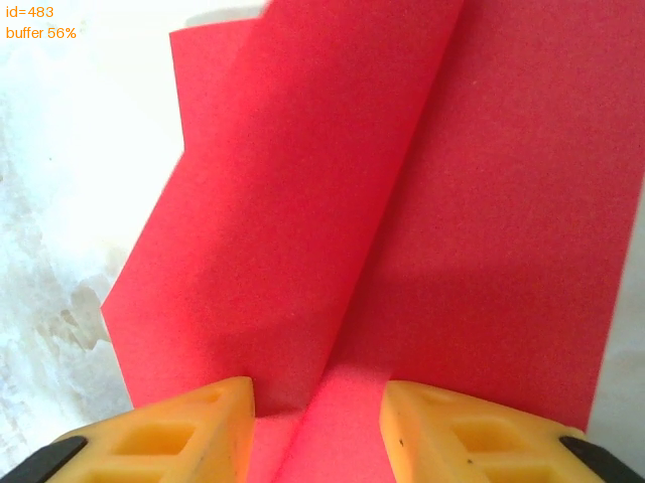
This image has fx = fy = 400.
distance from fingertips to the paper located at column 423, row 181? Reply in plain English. Distance from the claw tips to the paper located at column 423, row 181 is estimated at 55 millimetres.
